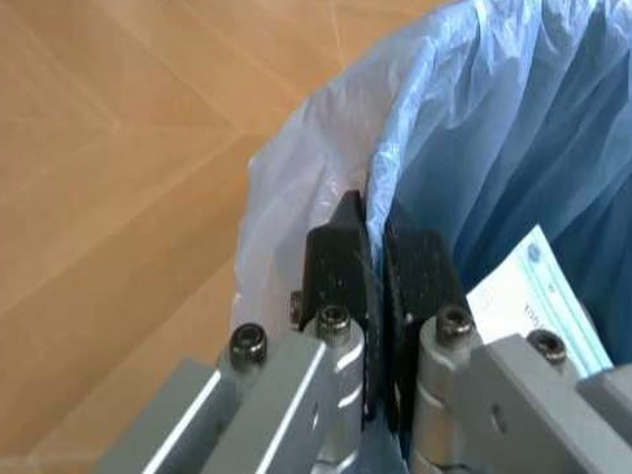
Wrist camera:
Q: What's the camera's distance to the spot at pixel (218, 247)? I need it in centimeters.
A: 60.0 centimeters.
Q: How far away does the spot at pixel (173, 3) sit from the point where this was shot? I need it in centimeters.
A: 91.0 centimeters.
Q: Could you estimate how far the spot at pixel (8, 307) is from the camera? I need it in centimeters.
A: 51.8 centimeters.
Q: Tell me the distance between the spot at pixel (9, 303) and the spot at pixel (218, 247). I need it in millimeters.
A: 250 millimeters.
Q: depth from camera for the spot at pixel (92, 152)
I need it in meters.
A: 0.661 meters.
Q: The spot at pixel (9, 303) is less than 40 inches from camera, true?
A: Yes.
